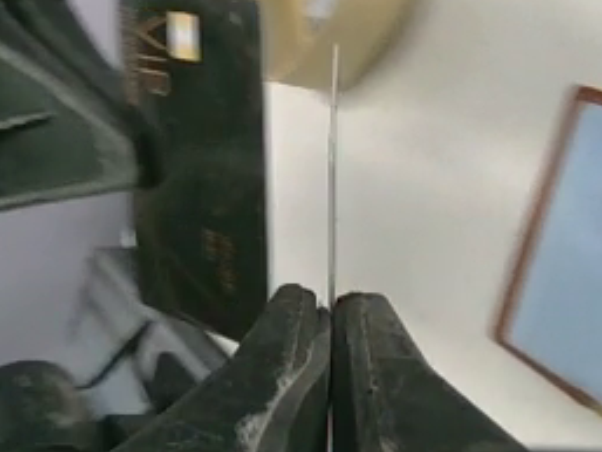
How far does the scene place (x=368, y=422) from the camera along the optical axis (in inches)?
3.52

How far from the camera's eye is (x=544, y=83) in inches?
13.45

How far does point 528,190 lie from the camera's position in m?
0.344

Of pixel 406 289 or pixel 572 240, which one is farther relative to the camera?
pixel 406 289

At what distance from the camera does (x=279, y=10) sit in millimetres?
501

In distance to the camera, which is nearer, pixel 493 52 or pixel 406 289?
pixel 493 52

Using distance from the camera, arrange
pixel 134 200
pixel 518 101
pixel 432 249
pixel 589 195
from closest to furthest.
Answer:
pixel 134 200
pixel 589 195
pixel 518 101
pixel 432 249

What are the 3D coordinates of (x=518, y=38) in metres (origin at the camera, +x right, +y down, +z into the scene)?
(0.086, -0.073, 0.356)

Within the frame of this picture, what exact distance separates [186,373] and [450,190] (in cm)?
25.4

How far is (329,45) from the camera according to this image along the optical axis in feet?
1.375

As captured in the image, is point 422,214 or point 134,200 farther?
point 422,214

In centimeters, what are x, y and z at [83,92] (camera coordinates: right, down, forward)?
(-5.4, -3.4, 23.7)

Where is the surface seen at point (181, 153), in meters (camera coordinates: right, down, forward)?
(-0.027, -0.017, 0.217)

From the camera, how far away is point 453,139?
1.260 feet

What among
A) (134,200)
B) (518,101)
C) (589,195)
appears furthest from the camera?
(518,101)

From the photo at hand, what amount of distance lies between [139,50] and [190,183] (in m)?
0.034

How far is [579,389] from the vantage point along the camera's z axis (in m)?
0.308

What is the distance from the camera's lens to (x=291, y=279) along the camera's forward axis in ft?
1.617

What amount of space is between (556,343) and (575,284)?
0.022 m

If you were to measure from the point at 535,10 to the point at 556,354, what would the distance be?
0.431 ft

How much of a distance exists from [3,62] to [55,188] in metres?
0.037

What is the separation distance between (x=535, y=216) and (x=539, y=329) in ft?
0.135

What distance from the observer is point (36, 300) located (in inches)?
32.21
